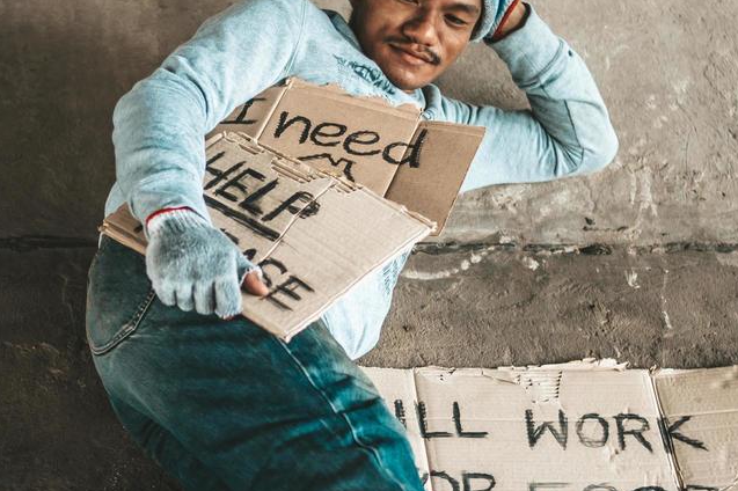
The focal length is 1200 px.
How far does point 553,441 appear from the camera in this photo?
2362 millimetres

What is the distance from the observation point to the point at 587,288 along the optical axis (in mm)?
2618

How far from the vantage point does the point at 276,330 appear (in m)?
1.72

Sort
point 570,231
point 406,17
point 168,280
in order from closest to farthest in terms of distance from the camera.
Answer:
point 168,280
point 406,17
point 570,231

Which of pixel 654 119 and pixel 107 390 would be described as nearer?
pixel 107 390

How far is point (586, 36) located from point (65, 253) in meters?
1.24

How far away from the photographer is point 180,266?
170cm

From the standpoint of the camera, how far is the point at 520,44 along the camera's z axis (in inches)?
94.7

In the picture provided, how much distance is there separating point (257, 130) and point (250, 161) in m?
0.08

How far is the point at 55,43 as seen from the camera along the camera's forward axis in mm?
2471

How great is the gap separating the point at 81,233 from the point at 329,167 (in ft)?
2.15

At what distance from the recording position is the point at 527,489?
2277 mm

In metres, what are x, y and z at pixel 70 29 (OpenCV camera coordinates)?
(-0.63, -0.46, 2.48)

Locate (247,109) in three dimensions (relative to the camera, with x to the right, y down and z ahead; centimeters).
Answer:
(-21, -24, 209)

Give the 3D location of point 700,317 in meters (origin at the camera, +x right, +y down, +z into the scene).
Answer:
(0.68, 0.15, 2.64)

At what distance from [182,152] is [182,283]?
23 cm

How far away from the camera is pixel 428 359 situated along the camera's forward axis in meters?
2.47

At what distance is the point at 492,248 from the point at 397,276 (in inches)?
13.3

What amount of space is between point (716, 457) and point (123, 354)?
123cm

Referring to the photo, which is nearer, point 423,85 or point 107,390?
point 107,390

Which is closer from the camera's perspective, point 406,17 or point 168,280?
point 168,280

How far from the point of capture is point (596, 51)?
109 inches

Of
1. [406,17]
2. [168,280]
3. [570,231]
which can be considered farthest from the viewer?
[570,231]
